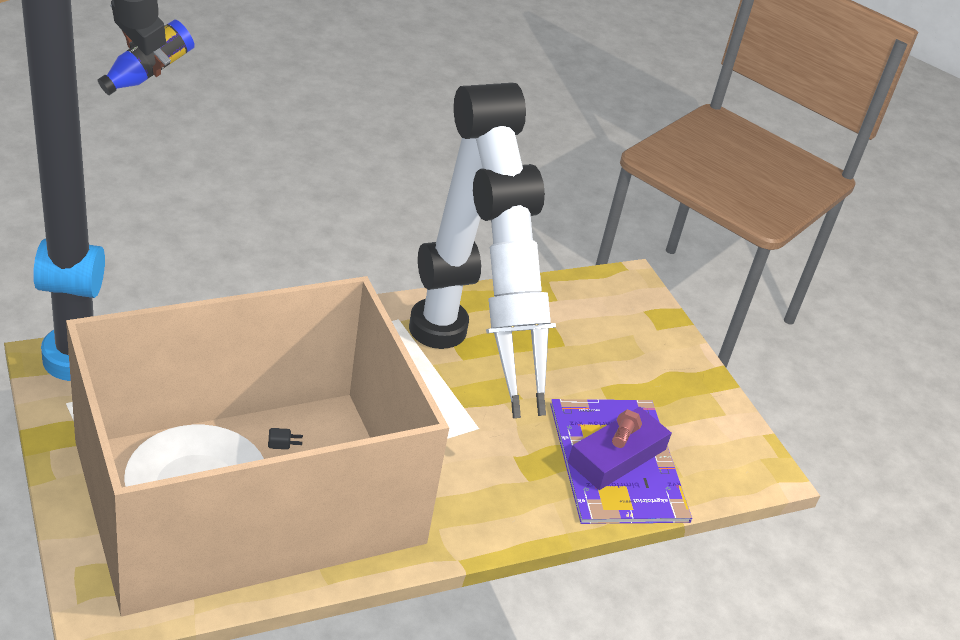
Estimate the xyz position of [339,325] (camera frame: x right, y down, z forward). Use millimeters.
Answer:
(-196, 8, 1780)

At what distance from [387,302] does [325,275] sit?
1.160m

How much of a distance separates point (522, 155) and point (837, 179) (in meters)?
1.037

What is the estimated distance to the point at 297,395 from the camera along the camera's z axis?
183.8 centimetres

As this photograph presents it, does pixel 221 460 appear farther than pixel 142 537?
Yes

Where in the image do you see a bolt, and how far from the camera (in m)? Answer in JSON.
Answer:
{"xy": [626, 427], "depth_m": 1.817}

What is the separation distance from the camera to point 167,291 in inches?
120.40

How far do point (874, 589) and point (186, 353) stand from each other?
1650 millimetres

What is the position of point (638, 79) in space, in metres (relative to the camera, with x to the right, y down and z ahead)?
(0.524, -0.795, 4.213)

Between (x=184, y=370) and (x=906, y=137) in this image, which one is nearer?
(x=184, y=370)

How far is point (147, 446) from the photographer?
172.0cm

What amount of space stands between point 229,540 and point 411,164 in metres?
2.221

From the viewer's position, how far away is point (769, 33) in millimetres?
3019

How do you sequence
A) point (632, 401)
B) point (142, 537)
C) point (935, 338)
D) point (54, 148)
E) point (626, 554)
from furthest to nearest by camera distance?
point (935, 338), point (626, 554), point (632, 401), point (54, 148), point (142, 537)

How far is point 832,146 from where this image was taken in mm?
4071

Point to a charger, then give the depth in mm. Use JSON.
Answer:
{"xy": [282, 438], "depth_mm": 1765}

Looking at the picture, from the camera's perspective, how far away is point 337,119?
3750 millimetres

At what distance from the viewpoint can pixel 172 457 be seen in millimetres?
1730

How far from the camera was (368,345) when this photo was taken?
1.764 m
